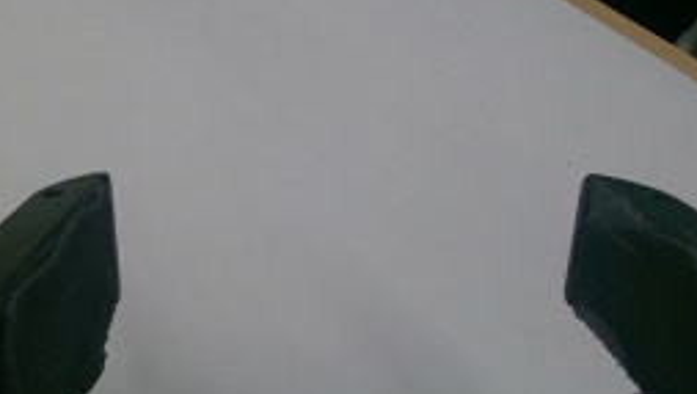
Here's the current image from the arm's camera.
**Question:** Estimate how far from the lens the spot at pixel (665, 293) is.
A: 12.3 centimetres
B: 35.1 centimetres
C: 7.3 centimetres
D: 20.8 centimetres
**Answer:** C

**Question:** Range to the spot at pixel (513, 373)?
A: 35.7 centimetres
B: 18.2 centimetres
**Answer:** B

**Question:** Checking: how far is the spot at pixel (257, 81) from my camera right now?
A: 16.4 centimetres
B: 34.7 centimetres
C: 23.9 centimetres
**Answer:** C

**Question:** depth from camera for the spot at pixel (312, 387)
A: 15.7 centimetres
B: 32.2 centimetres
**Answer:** A

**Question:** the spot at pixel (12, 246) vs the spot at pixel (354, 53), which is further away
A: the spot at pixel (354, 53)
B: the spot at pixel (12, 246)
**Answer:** A

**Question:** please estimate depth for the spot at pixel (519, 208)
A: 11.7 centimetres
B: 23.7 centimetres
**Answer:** B

